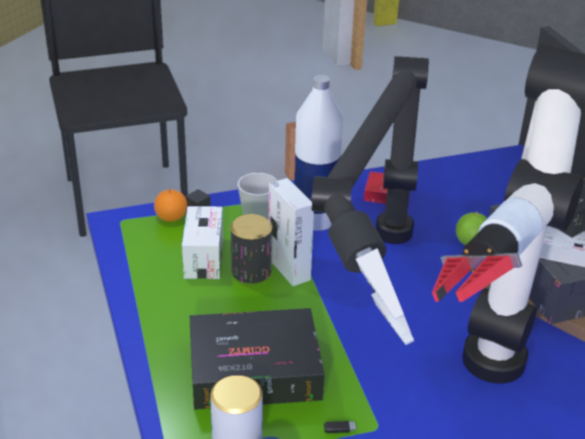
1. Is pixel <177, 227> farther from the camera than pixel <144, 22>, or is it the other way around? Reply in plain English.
Measured from the camera, the farther of pixel <177, 227> and pixel <144, 22> is pixel <144, 22>.
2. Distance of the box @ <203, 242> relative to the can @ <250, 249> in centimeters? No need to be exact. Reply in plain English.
Measured in 3D, the distance from the can @ <250, 249> to the box @ <203, 242> is 9 cm.
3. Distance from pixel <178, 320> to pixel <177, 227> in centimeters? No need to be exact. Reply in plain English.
The distance of pixel <177, 227> from pixel <178, 320> is about 28 cm.
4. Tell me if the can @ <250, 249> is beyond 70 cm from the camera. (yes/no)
Yes
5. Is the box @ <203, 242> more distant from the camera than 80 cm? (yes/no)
Yes
